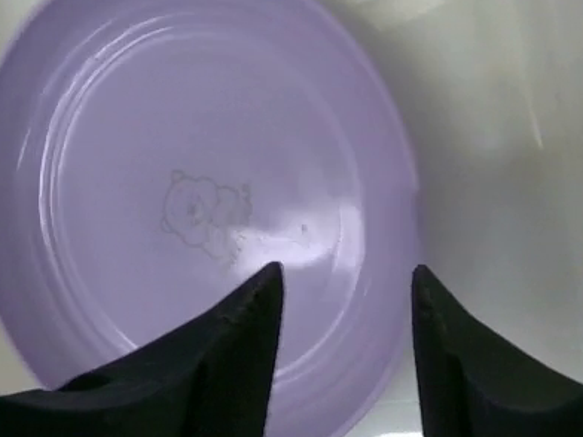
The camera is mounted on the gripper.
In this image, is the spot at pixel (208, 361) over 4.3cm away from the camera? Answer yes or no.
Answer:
Yes
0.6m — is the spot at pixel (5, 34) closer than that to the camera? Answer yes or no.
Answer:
Yes
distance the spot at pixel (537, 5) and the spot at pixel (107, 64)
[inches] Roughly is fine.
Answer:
7in
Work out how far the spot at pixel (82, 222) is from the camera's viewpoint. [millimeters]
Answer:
280mm
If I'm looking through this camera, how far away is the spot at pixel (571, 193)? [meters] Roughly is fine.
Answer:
0.18m
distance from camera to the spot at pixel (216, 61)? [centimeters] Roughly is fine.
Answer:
24cm
